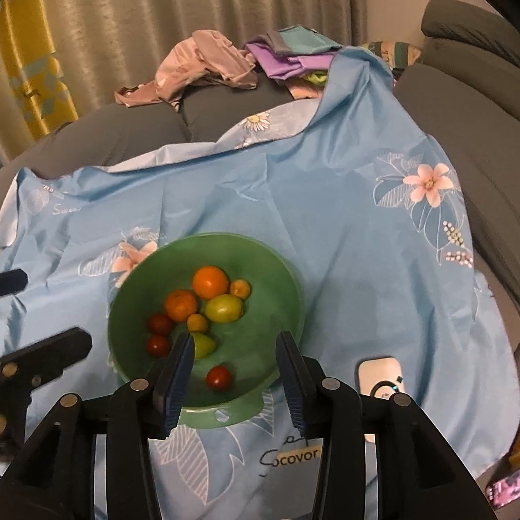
The blue floral cloth at pixel (339,183) is at a depth of 46.7 centimetres.
From the viewpoint of this photo, the green bowl at pixel (273,307) is 30.0 centimetres away.
The yellow-green fruit at pixel (226,307) measures 4.6 centimetres across.
The camera depth at the yellow-green fruit at pixel (226,307) is 28.8 centimetres.
The camera depth at the orange fruit at pixel (211,282) is 30.5 centimetres.
The orange fruit at pixel (211,282) measures 4.6 centimetres across.
